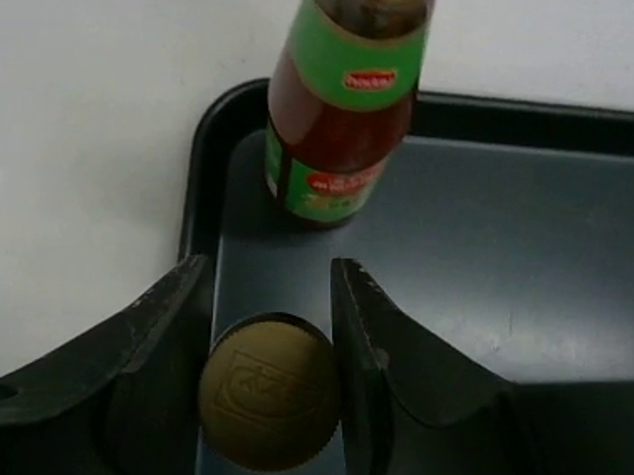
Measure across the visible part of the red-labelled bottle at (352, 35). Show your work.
Physical span: about 3.7 cm
Edge pixels: (295, 18), (422, 57)
Span in pixels = sqrt((422 - 295)^2 + (57 - 18)^2) = 133 px
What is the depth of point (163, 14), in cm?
34.5
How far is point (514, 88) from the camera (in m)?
0.345
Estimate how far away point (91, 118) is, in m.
0.326
